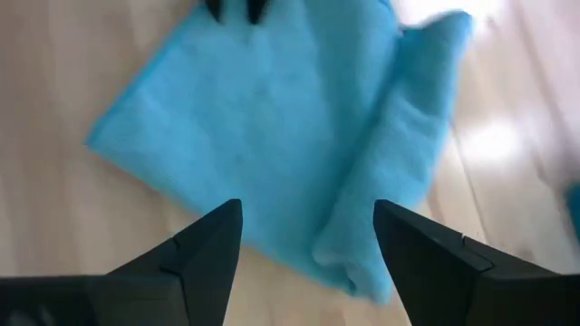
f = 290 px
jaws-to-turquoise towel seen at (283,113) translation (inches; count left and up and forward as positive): [+0.6, +0.7, +3.9]
